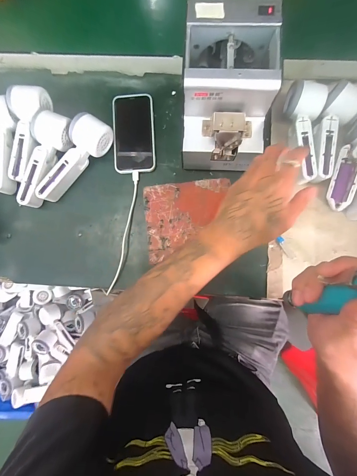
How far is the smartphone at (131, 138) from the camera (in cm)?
44.1
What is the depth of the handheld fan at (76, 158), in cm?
41.7
